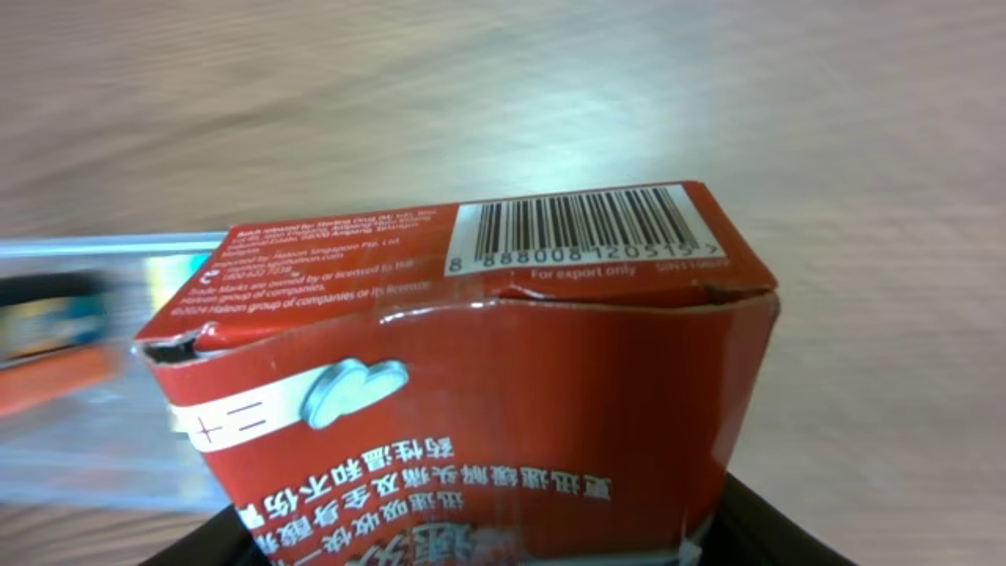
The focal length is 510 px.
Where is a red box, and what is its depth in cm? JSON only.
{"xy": [456, 371], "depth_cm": 5.8}
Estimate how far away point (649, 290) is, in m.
0.054
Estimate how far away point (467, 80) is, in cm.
30.8
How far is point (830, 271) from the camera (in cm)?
28.5
